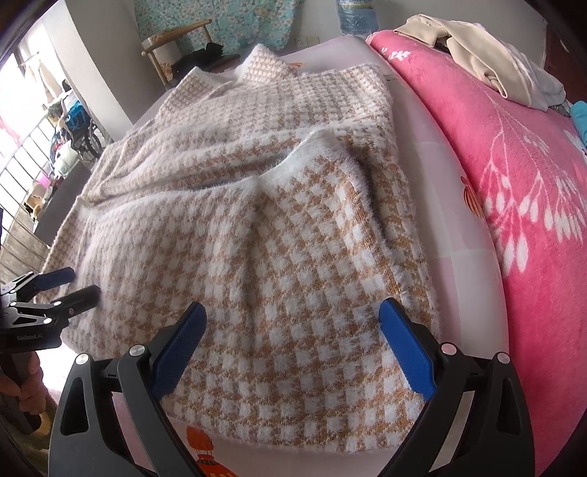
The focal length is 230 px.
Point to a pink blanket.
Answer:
(514,183)

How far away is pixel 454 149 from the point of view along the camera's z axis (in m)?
0.164

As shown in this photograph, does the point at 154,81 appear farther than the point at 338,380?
Yes

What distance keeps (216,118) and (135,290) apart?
0.196m

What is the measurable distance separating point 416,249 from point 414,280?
18 millimetres

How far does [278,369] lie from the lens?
102mm

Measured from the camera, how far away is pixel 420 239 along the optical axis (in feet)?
0.386

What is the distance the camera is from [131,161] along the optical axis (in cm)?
22.7

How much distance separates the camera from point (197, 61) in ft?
2.709

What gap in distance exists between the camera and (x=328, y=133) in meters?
0.129

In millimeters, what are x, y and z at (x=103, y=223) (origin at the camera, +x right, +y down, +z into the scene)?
(-198, -20, 177)

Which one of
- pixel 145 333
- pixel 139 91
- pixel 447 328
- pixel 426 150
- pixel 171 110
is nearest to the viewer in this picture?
pixel 447 328

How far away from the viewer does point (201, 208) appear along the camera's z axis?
0.490ft

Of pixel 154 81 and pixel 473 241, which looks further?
pixel 154 81

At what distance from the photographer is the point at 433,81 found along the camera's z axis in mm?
193

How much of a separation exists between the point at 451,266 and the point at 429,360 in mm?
71

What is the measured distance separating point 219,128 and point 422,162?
190 mm

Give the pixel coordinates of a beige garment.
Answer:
(477, 55)

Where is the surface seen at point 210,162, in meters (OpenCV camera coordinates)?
(-0.062, -0.062, 0.159)
